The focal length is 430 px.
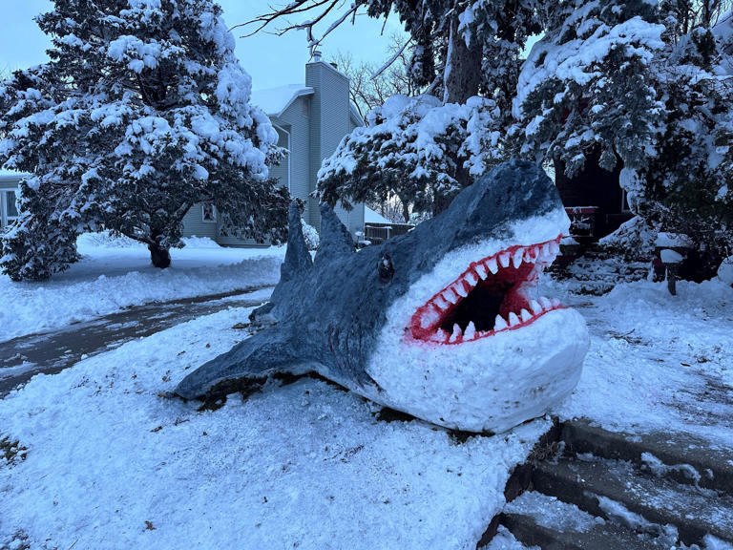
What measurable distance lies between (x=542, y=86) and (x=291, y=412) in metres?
4.07

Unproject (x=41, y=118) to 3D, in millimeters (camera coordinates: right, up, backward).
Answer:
(-6074, 2916, -8109)

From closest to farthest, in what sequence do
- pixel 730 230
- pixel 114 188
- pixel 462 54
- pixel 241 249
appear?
pixel 730 230, pixel 462 54, pixel 114 188, pixel 241 249

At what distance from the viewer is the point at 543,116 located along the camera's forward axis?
4617 millimetres

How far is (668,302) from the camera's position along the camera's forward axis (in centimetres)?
509

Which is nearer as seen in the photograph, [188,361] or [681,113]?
[188,361]

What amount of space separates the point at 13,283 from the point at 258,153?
5.56 m

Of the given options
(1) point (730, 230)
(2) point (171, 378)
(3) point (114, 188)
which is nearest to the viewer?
(2) point (171, 378)

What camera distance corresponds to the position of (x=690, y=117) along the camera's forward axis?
16.5 feet

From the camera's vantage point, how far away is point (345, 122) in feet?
75.4

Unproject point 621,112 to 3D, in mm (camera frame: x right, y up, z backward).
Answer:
(2519, 1606, -4281)

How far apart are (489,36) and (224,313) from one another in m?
4.94

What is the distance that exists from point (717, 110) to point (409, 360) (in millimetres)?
5357

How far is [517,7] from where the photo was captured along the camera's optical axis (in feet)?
24.2

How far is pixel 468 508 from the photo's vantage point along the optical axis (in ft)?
6.29

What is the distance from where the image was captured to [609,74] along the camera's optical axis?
14.0 feet

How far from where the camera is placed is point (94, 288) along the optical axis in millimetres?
8047

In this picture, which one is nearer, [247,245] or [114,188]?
[114,188]

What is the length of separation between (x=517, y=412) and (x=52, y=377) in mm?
3905

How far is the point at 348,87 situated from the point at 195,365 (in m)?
22.4

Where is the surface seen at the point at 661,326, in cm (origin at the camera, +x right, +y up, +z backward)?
(291, -50, -428)

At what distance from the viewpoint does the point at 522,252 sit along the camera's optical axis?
1.92 metres
